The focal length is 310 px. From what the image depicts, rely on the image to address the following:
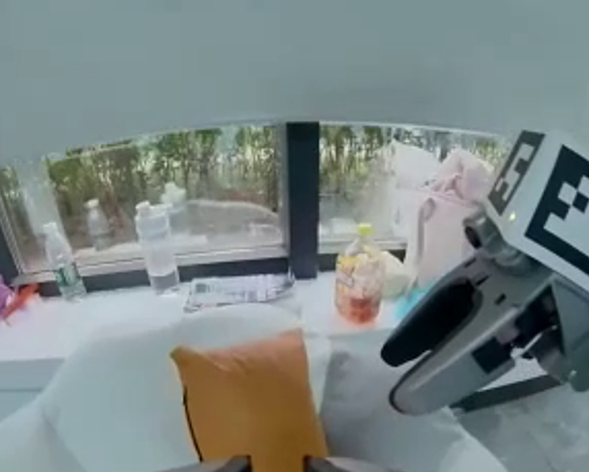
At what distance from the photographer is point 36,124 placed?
62.2 cm

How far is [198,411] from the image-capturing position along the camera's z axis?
33.0cm

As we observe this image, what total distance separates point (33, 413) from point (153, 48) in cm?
70.9

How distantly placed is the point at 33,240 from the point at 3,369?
0.51 meters

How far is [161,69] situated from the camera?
61.6 cm

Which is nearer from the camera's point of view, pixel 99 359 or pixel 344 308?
pixel 99 359

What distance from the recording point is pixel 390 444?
40.0 cm

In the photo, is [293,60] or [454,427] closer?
[454,427]

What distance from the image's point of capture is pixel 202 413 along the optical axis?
0.33 m

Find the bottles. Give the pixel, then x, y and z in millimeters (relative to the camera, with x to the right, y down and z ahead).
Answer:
(153, 240), at (-336, 1, 711)

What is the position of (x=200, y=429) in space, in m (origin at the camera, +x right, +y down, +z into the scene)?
(-0.117, 0.235, 0.324)

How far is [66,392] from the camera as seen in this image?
0.35 metres

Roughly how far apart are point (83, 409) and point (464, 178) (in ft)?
2.85

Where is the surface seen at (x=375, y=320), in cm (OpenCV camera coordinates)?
(17.9, 17.9, 64.6)

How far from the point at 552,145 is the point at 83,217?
1.14 m

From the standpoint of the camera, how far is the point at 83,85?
23.98 inches

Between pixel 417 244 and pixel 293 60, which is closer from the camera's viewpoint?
pixel 293 60

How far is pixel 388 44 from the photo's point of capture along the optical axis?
0.63 metres
